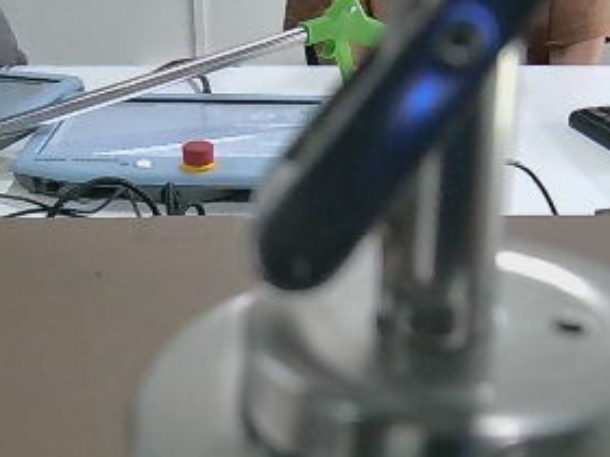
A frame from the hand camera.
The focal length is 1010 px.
depth at the spot at [208, 127] = 100.6 cm
the spot at [1, 42] to the spot at [107, 423] depth separation = 92.0 cm
nearer the camera, the spot at [153, 455] or the spot at [284, 181] = the spot at [284, 181]
camera range to the spot at [408, 453] = 13.5 cm
estimated depth of the spot at [275, 371] = 14.8 cm
the spot at [107, 423] distance from the spot at [408, 453] = 33.2 cm
the spot at [1, 42] → the spot at [275, 371] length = 131.1 cm
